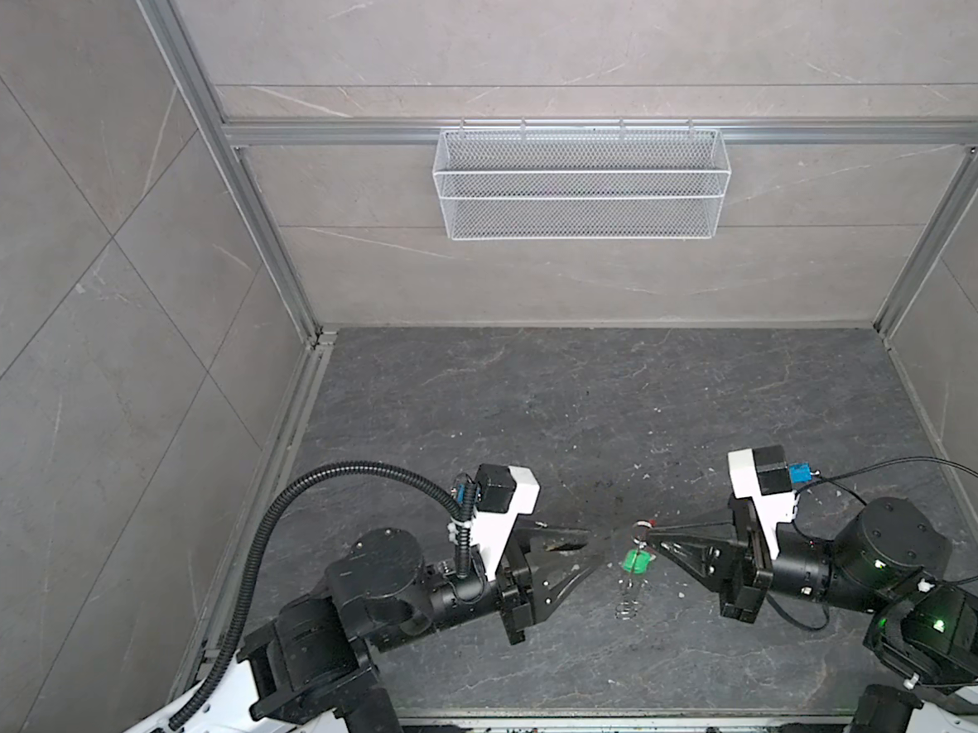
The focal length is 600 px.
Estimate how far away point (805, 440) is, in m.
1.06
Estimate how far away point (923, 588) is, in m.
0.45
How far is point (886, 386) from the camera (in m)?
1.15
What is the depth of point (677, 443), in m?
1.06
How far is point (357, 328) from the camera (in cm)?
123.2
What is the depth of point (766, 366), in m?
1.17
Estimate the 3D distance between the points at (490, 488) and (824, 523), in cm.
68.8
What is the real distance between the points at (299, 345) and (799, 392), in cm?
100.5
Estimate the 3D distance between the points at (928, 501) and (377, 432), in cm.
93.8
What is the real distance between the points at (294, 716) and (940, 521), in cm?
94.2
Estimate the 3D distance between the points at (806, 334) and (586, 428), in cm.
50.7
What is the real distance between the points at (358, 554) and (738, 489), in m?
0.30
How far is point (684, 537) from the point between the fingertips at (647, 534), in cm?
3.5
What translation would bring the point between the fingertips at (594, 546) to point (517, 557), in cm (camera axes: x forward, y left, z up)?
-5.6, 6.8, 0.6
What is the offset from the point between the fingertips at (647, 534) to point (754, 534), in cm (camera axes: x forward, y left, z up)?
-2.1, -9.2, 0.6
